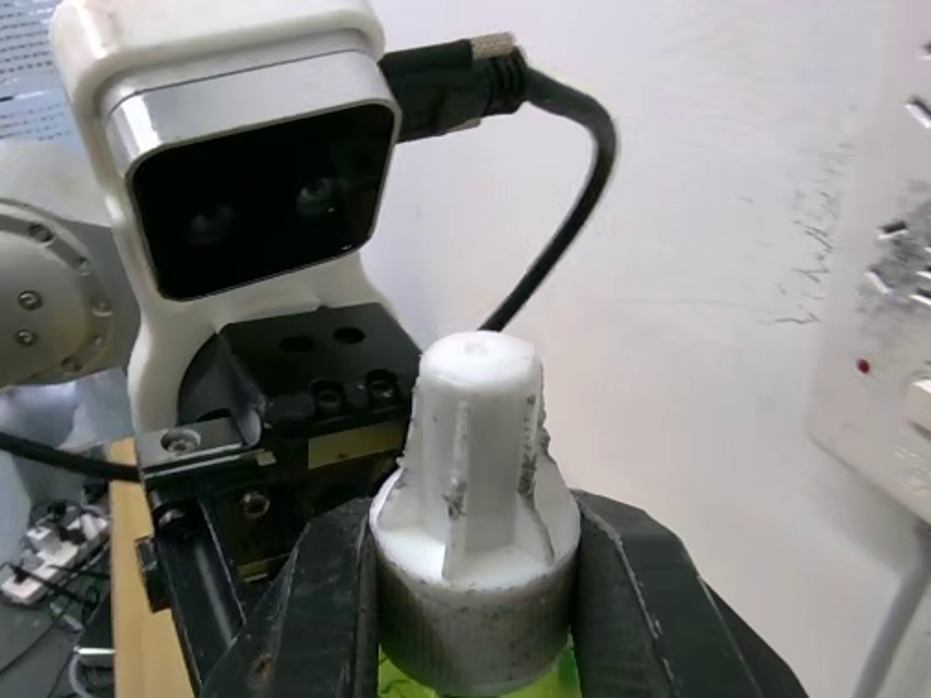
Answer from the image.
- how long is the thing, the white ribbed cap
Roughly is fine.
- 4 cm
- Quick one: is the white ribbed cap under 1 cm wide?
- no
